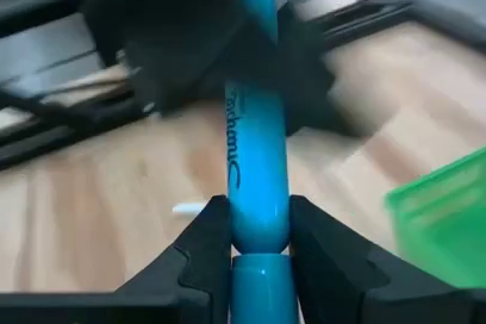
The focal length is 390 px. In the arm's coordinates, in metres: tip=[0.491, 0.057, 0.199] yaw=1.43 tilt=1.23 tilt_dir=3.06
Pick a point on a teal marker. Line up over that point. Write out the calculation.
Teal marker: at (255, 116)
Where the gripper would land: (258, 207)
Gap right in the picture ≈ 0.002 m
Gap up in the picture ≈ 0.013 m
Picture right, in the arm's axes = (cos(yaw), sin(yaw)) = (cos(1.43), sin(1.43)) = (0.140, 0.990)
Picture up, in the arm's axes = (-sin(yaw), cos(yaw)) = (-0.990, 0.140)
Move = gap right · picture right + gap up · picture up = 0.002 · (0.140, 0.990) + 0.013 · (-0.990, 0.140) = (-0.013, 0.004) m
New position = tip + move = (0.491, 0.057) + (-0.013, 0.004) = (0.478, 0.061) m
Length of the move = √((-0.013)² + 0.004²) = 0.014 m
Lined up to begin with (within 0.02 m)? 0.014 < 0.02, so yes
